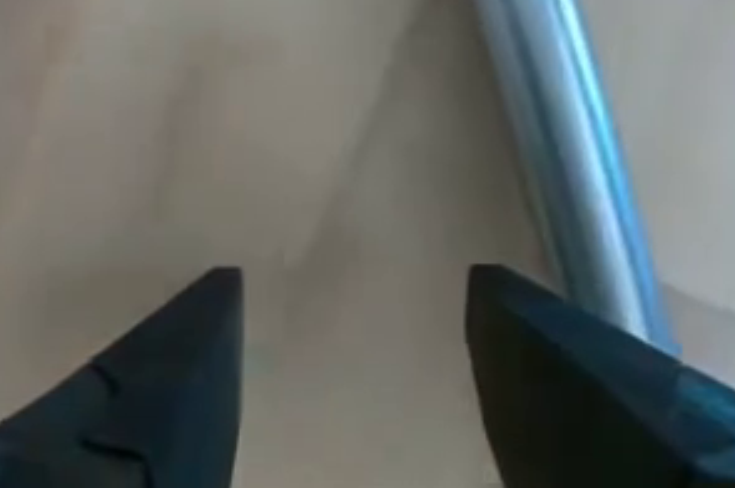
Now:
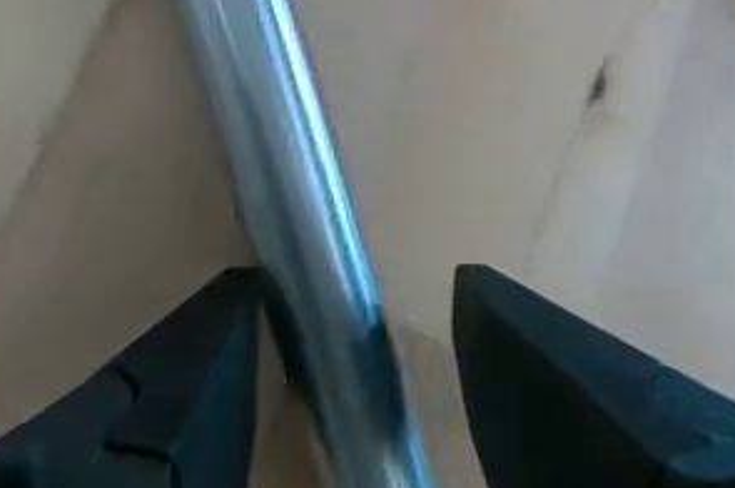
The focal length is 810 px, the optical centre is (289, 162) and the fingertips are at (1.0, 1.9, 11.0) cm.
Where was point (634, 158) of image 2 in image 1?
out of view
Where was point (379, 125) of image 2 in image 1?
[654, 100]
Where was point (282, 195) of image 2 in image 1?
[564, 176]
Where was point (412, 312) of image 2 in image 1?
[676, 272]
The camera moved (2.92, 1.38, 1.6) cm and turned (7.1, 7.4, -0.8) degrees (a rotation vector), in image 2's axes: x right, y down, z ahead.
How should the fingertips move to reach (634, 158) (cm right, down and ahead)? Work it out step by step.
Match in image 1: out of view, so can't triangulate
Depth by eye ~ 14.3 cm
Right of the camera = (x - centre x) * depth / focal length = (634 - 289) * 14.3 / 810 = 6.1 cm
Down from the camera = (y - centre y) * depth / focal length = (158 - 162) * 14.3 / 810 = -0.1 cm
From the fingertips = (right, down, depth) - fingertips = (6.1, -0.1, 14.3) - (1.0, 1.9, 11.0) = (5.1, -2.0, 3.3) cm
Between the fingers? no
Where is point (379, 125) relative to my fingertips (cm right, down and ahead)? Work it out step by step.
Match in image 1: (654, 100)
Lens distortion: small
With the camera's turn undone = (654, 100) rotated by (-7.1, -7.4, 0.8) degrees = (534, 205)
Shift in x = 534 - 379 = 155 px
Pixels from centre = 534 - 289 = 245 px
Depth = (focal length * move right - pixels from centre * move ahead) / shift = (810 * 2.92 - 245 * 1.6) / 155 = (2365.2 - 392) / 155 = 1973.2 / 155 = 12.7 cm
Right of the camera = (x - centre x) * depth / focal length = (379 - 289) * 12.7 / 810 = 1.4 cm
Down from the camera = (y - centre y) * depth / focal length = (125 - 162) * 12.7 / 810 = -0.6 cm
From the fingertips = (right, down, depth) - fingertips = (1.4, -0.6, 12.7) - (1.0, 1.9, 11.0) = (0.4, -2.5, 1.7) cm
Between the fingers? no
